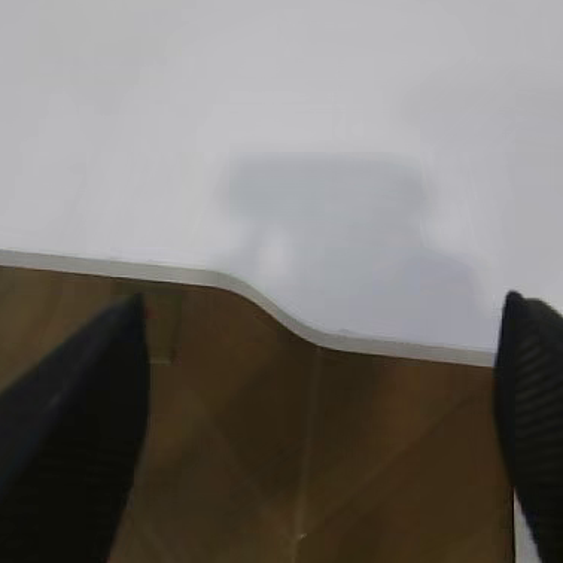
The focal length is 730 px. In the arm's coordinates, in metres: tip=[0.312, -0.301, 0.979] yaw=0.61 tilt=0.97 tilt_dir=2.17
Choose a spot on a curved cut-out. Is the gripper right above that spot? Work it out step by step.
Curved cut-out: pixel (279, 306)
Going straight down, the gripper lands at: (302, 516)
Gap right in the picture ≈ -0.011 m
Gap up in the picture ≈ 0.089 m
Picture right, in the arm's axes = (cos(yaw), sin(yaw)) = (cos(0.61), sin(0.61)) = (0.820, 0.573)
Picture up, in the arm's axes = (-sin(yaw), cos(yaw)) = (-0.573, 0.820)
Move = gap right × picture right + gap up × picture up = -0.011 × (0.820, 0.573) + 0.089 × (-0.573, 0.820) = (-0.060, 0.067) m
Goal = tip + move = (0.312, -0.301) + (-0.060, 0.067) = (0.252, -0.234) m
Length of the move = √((-0.060)² + 0.067²) = 0.090 m
Lined up (within 0.02 m)? 0.090 ≥ 0.02, so no
